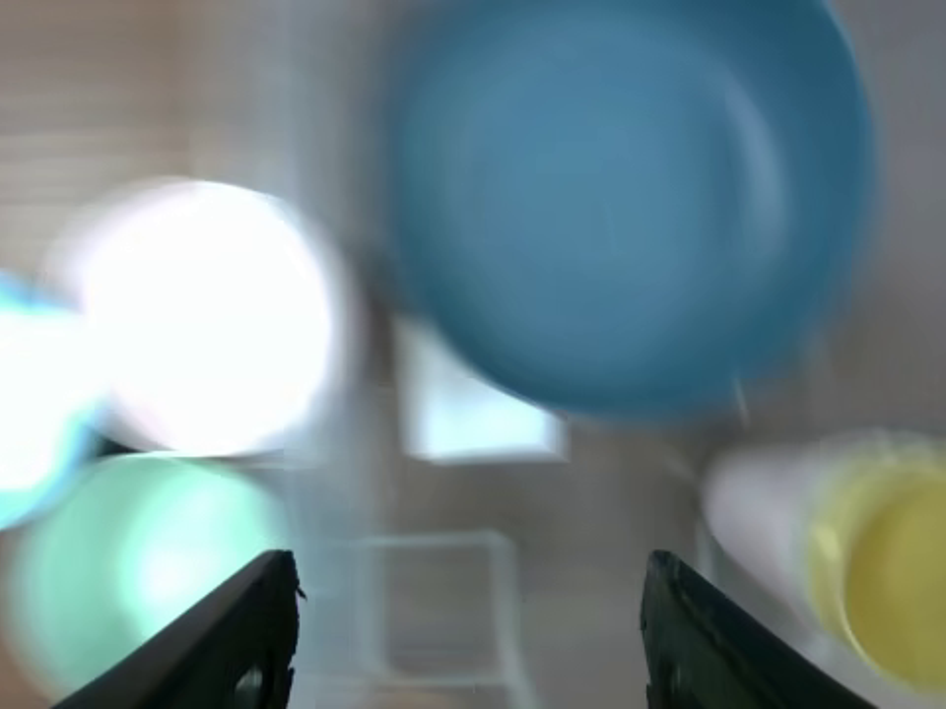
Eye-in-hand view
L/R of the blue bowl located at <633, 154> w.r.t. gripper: right
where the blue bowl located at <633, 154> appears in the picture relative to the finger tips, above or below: above
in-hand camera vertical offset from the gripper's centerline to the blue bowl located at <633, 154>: up by 2.4cm
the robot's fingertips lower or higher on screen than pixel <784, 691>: higher
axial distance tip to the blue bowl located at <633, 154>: 24.9cm
